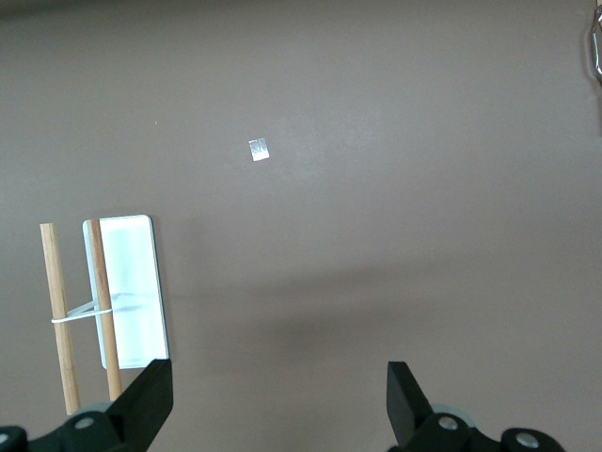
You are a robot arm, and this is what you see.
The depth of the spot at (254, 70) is 54.2cm.
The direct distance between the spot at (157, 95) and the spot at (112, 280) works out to 29.3cm.
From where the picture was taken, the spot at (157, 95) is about 55.0cm away.
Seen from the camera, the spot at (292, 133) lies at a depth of 54.7cm.
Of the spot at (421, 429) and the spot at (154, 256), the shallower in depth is the spot at (421, 429).
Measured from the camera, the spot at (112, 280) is 56.8cm away.
